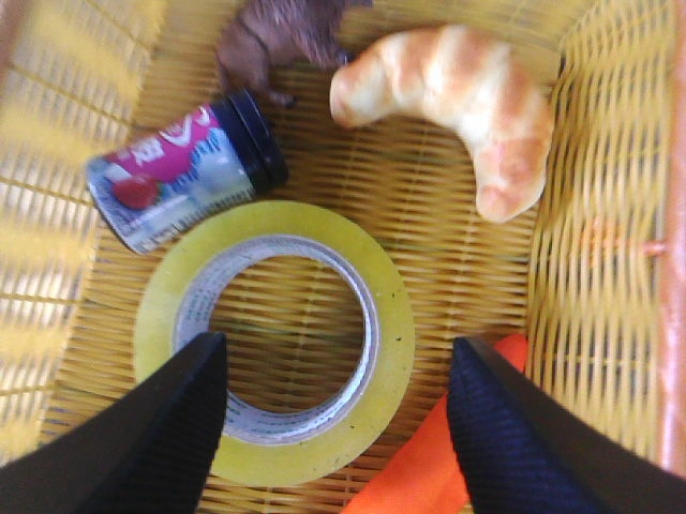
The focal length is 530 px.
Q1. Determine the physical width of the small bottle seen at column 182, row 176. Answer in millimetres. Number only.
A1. 42

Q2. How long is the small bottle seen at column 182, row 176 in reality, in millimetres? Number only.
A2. 78

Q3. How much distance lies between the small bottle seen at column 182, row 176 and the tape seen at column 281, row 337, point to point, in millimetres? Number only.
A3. 92

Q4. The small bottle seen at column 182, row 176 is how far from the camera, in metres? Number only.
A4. 0.226

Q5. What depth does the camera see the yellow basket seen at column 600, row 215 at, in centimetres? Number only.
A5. 24.0

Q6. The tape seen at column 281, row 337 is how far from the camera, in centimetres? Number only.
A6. 26.1

